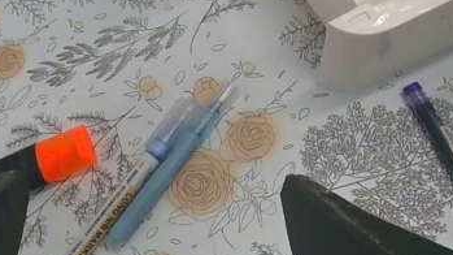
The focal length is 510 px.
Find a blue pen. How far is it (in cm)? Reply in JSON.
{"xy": [192, 137], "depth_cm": 29.8}
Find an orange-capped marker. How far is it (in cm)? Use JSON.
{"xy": [60, 156], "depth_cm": 30.7}
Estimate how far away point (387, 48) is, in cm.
24.7
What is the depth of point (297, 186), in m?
0.14
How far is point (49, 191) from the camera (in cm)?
31.9
